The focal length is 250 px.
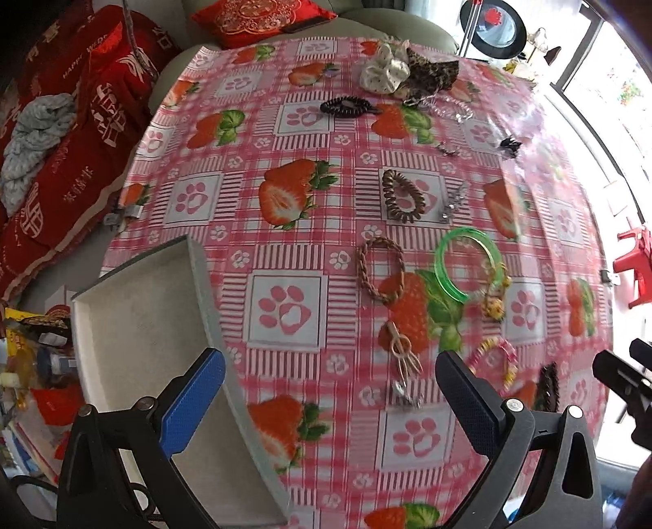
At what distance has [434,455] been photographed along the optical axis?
186 millimetres

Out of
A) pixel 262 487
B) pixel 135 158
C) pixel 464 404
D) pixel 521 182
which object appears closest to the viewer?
pixel 464 404

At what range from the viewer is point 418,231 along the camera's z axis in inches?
9.33

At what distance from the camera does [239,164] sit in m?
0.265

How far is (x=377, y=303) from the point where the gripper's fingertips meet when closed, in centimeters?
10.2

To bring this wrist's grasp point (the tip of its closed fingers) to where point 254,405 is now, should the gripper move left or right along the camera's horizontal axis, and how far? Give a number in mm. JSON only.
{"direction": "left", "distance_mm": 69}

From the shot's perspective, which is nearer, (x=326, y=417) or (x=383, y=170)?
(x=326, y=417)

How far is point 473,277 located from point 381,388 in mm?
141

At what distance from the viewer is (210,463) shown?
0.184 m

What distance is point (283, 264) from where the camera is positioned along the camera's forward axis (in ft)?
0.766

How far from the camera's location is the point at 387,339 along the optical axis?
0.704 feet

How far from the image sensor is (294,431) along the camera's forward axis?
19.9cm

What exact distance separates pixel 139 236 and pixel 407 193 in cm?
32.8

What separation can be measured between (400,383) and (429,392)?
3.0 cm

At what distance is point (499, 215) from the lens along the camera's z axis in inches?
9.39

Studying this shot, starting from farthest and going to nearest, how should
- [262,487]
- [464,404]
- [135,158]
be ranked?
[135,158], [262,487], [464,404]

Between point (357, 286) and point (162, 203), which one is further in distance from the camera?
point (162, 203)

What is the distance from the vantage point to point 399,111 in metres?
0.279

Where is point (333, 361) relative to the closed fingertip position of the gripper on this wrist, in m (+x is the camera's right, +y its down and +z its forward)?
(0.005, 0.038, 0.082)

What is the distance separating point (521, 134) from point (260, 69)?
46.4cm

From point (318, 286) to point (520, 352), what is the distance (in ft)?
0.741

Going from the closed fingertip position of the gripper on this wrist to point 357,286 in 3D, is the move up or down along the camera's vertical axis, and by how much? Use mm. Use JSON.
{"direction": "up", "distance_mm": 28}

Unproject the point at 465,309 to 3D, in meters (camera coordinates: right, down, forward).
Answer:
(0.132, 0.030, 0.217)

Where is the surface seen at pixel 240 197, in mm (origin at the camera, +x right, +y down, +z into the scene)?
(-97, -89, 254)

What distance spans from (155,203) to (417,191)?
12.49 inches

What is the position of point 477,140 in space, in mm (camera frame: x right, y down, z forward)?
(206, -190, 265)
